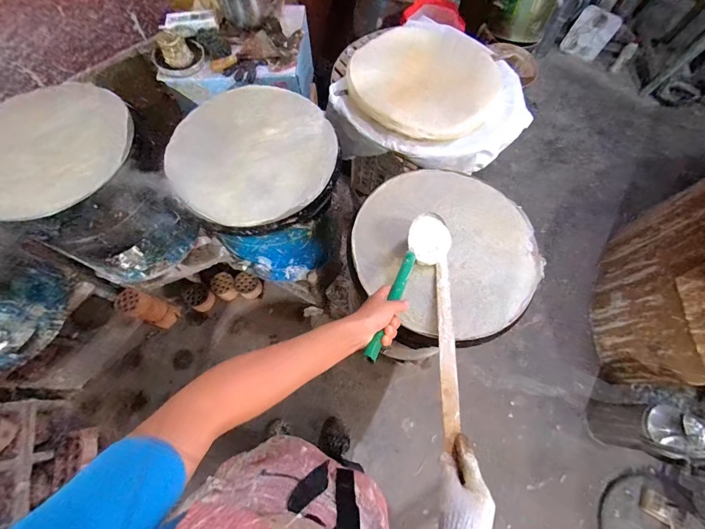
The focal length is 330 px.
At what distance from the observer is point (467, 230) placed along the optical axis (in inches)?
26.38

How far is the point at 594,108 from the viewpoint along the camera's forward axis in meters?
1.653

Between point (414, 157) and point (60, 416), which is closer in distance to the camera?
point (414, 157)

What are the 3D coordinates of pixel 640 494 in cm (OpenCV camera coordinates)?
(94.6, 75.7, 108.9)

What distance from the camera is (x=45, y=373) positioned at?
3.535 ft

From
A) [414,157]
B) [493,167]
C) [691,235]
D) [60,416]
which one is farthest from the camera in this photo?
[493,167]

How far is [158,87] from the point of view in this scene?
3.822 ft

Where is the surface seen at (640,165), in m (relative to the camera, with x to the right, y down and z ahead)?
(1.353, -0.466, 1.557)

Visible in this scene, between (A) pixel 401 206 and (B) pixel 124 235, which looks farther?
(B) pixel 124 235

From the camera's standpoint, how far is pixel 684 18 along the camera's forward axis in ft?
5.128

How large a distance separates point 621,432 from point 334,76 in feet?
4.686

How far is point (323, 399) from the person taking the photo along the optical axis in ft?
4.258

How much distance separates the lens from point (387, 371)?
129.3 centimetres

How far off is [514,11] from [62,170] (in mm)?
1639

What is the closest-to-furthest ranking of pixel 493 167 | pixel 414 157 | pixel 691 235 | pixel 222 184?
pixel 222 184 < pixel 414 157 < pixel 691 235 < pixel 493 167

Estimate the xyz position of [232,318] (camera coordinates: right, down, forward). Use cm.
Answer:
(-49.4, 22.4, 136.6)

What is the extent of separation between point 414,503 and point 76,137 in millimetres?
1380

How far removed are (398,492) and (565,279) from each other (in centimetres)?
109.2

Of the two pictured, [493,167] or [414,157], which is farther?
[493,167]

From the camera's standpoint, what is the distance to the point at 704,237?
995 millimetres

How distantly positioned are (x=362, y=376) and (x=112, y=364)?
957 millimetres

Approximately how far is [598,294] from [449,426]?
1.199 m

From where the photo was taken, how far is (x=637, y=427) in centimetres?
106.5
